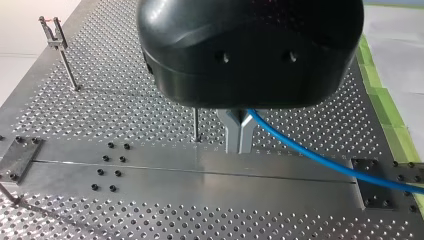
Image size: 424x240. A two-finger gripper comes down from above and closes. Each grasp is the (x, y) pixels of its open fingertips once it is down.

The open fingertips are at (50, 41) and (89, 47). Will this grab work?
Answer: No

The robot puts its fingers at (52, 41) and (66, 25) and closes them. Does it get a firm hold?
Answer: Yes

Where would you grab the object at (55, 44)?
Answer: [[36, 32], [70, 36]]

